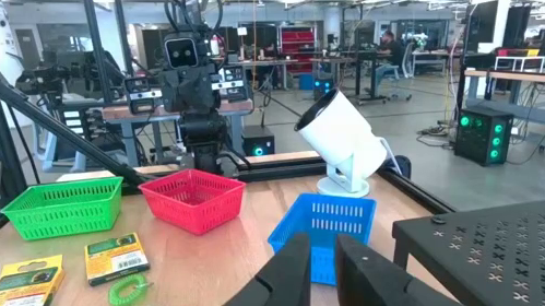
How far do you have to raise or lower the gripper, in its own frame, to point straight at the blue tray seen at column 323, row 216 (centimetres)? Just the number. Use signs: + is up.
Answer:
-17.1
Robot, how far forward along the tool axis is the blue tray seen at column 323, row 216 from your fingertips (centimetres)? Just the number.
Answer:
38.4
